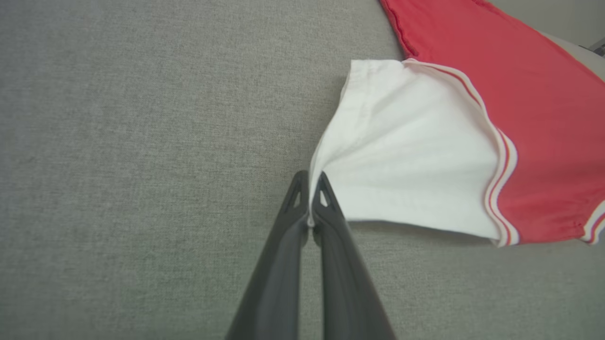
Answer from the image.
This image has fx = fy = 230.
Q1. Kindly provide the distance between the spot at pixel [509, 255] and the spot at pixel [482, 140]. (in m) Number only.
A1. 0.090

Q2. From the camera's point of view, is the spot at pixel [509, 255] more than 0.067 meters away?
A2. yes

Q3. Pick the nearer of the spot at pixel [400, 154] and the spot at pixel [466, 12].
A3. spot at pixel [400, 154]

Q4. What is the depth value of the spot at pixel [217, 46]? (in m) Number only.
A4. 0.175

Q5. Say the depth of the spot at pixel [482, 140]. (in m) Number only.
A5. 0.184

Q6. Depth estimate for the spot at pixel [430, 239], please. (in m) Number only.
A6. 0.156

